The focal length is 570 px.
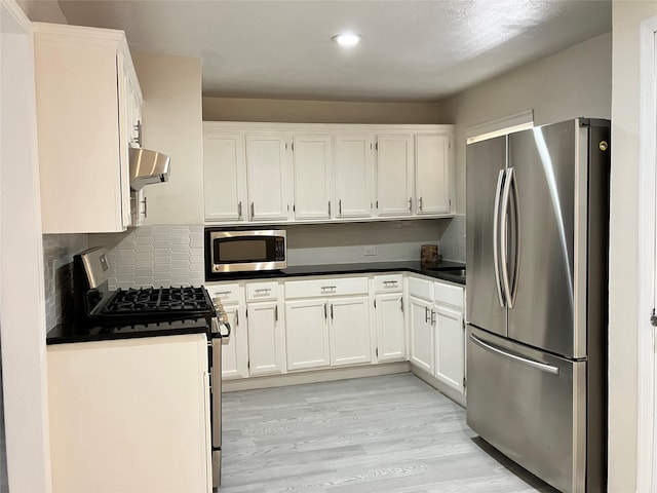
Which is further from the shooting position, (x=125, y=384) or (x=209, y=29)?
(x=209, y=29)

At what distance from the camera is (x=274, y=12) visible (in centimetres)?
284

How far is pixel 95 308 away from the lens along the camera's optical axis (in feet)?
9.02

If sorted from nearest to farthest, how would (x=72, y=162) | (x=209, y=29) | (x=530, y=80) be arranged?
(x=72, y=162), (x=209, y=29), (x=530, y=80)

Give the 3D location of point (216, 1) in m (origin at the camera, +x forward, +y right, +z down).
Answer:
(2.69, -0.53, -1.16)

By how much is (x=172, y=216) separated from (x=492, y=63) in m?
2.42

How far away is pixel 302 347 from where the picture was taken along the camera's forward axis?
460 centimetres

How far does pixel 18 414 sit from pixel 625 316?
2.47 m

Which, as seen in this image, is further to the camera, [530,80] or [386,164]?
[386,164]

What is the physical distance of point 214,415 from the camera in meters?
2.86

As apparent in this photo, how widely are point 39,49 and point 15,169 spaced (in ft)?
1.53

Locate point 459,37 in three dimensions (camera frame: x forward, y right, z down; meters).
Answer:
(3.28, 0.76, -1.21)

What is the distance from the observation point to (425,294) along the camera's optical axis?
4.44 metres

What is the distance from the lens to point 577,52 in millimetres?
3533

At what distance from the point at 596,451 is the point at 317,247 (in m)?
3.05

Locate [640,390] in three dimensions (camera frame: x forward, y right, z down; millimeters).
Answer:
(2361, 1300, 602)

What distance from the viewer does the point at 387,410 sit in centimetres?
403

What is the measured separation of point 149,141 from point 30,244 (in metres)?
1.74

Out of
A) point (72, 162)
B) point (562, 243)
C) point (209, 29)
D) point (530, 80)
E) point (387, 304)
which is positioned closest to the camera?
point (72, 162)

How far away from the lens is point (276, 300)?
4.52 m

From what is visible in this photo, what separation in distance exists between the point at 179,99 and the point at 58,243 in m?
1.45

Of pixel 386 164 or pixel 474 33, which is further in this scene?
pixel 386 164

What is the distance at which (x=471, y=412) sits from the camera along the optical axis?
3.42 metres
